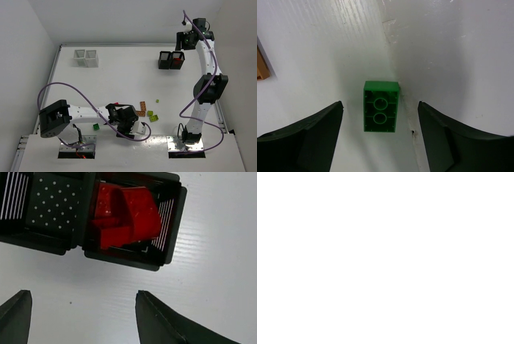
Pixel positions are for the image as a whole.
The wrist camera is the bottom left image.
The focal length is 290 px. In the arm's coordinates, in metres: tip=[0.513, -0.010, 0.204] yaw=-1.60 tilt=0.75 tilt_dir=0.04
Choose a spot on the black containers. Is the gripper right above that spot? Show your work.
Black containers: pixel (83, 205)
Where the gripper would land: (96, 252)
Error right in the picture ≈ -0.009 m
Error up in the picture ≈ 0.052 m
Picture right, in the arm's axes = (cos(yaw), sin(yaw)) = (cos(-1.60), sin(-1.60)) = (-0.029, -1.000)
Picture up, in the arm's axes = (-sin(yaw), cos(yaw)) = (1.000, -0.029)
Move = error right * picture right + error up * picture up = -0.009 * (-0.029, -1.000) + 0.052 * (1.000, -0.029) = (0.052, 0.007) m
Goal = tip + move = (0.513, -0.010) + (0.052, 0.007) = (0.565, -0.003) m
Distance to move = sqrt(0.052^2 + 0.007^2) = 0.052 m
Lined up (within 0.02 m)? 0.052 >= 0.02, so no
